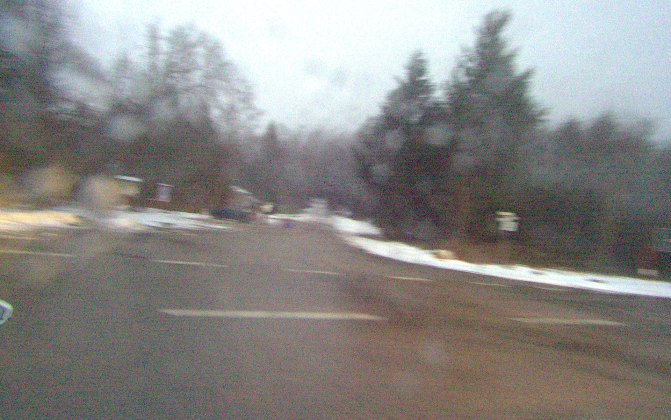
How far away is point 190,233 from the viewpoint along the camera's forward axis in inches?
577

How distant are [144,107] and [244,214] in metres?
11.1

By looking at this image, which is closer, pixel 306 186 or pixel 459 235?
pixel 459 235

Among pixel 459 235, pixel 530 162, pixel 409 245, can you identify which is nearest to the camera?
pixel 459 235

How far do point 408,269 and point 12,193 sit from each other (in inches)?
710

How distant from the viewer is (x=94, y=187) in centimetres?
2143

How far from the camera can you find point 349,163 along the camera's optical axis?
33879 mm

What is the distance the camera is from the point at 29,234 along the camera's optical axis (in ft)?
30.1

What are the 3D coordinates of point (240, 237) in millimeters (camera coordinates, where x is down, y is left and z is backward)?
(822, 4607, -16444)

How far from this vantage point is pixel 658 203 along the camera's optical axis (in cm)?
2751

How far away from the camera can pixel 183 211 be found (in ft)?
106

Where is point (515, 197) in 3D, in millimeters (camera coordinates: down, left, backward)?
(-1890, -15742, -30470)

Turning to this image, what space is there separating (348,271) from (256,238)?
8.32 m

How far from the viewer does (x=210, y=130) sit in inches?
1146

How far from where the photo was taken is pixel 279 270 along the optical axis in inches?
334

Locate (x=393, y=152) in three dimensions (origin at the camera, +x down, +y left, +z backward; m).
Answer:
(-6.83, -6.01, -36.81)

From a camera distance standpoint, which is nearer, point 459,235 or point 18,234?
point 18,234

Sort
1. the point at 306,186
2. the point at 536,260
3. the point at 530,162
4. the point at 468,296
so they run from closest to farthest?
the point at 468,296, the point at 536,260, the point at 530,162, the point at 306,186

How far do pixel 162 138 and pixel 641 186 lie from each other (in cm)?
3603

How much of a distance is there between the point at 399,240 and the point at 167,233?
68.0 feet

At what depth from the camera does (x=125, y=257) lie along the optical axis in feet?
25.1

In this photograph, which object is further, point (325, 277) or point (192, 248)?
point (192, 248)

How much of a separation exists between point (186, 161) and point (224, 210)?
199 inches
